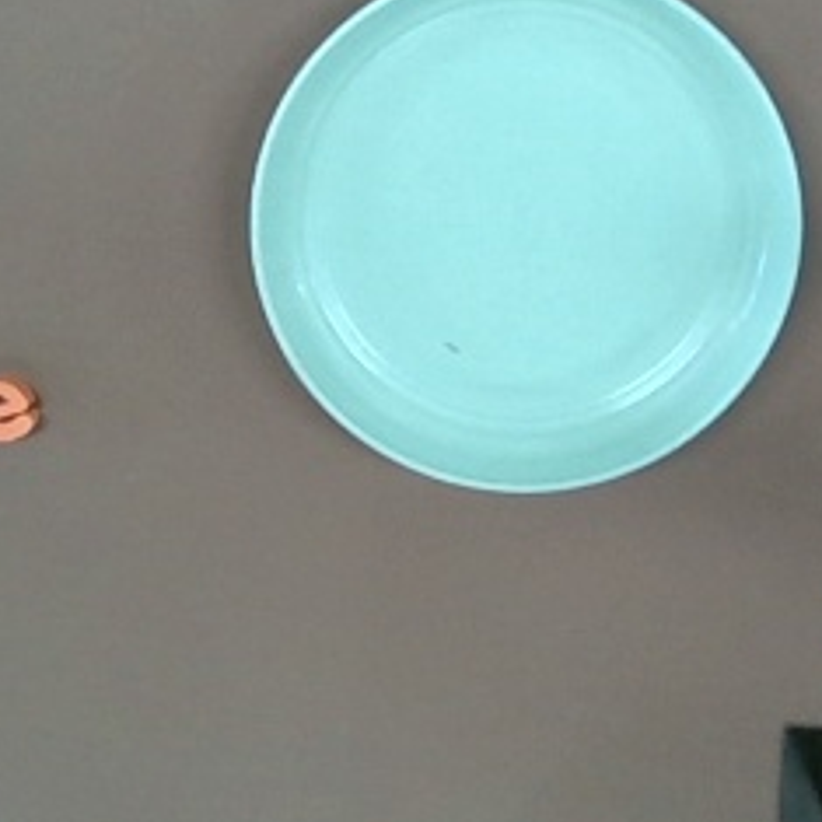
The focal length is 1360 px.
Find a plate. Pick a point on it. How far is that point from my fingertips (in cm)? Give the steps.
Where the fingertips would meet: at (395, 756), depth ≈ 16.4 cm
Plate: at (526, 197), depth ≈ 50.4 cm
Forward = object depth − fingertip depth = 50.4 − 16.4 = 34.0 cm
Right of the fingertips ≈ 2.6 cm
Down from the fingertips ≈ -8.4 cm
Distance = √(forward² + right² + down²) = √(34.0² + 2.6² + (-8.4)²) = 35.1 cm
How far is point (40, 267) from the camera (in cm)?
52.1
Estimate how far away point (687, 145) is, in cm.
49.5
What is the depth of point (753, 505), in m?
0.540
